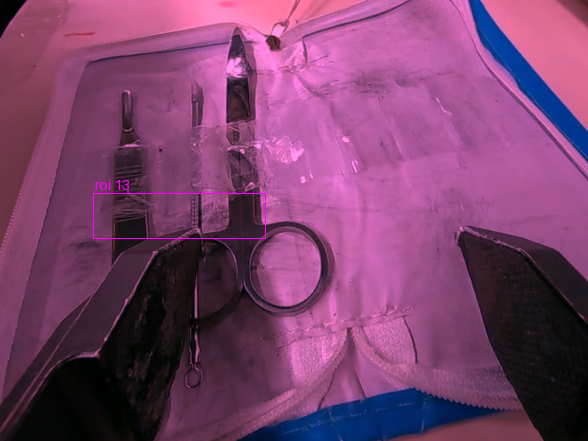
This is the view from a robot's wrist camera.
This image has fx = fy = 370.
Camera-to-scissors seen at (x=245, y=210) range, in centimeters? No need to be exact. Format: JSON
{"result_cm": 11}
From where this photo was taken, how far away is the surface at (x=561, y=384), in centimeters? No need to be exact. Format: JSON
{"result_cm": 6}
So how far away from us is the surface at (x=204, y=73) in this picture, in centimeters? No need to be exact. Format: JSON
{"result_cm": 15}
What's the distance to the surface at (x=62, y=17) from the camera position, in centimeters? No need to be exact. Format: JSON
{"result_cm": 20}
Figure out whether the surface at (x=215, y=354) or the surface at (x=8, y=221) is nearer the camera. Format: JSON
{"result": "surface at (x=215, y=354)"}
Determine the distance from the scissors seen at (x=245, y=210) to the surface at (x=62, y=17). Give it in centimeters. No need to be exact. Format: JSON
{"result_cm": 18}
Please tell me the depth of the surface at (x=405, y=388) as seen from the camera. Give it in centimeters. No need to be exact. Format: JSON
{"result_cm": 8}
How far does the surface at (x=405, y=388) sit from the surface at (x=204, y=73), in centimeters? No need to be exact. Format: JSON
{"result_cm": 13}
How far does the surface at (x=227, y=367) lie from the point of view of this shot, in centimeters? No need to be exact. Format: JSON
{"result_cm": 9}
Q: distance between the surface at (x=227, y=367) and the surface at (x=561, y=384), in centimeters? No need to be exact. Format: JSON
{"result_cm": 7}
